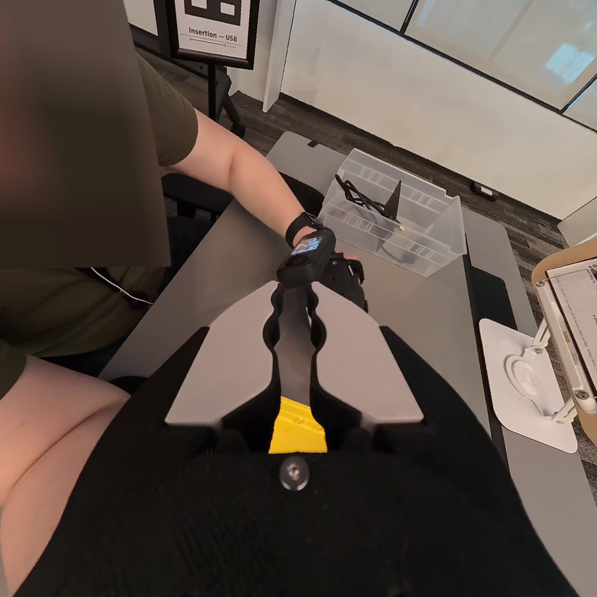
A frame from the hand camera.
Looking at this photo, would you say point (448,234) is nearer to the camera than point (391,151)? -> yes
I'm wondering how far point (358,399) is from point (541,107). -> about 3.37 m
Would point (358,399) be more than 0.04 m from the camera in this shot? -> yes
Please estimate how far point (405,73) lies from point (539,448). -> about 2.89 m
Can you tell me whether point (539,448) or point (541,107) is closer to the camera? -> point (539,448)
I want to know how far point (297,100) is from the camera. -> about 2.61 m
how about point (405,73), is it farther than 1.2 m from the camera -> yes
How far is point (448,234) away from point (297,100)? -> about 2.83 m
